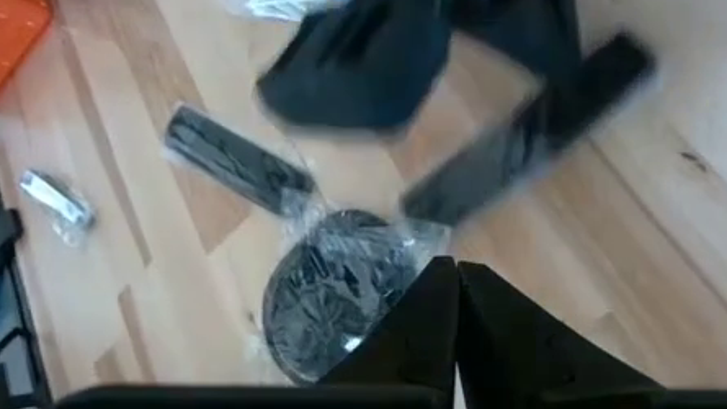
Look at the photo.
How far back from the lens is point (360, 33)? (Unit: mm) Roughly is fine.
128
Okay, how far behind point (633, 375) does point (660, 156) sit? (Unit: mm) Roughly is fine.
135
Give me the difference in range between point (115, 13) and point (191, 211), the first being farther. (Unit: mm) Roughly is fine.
69
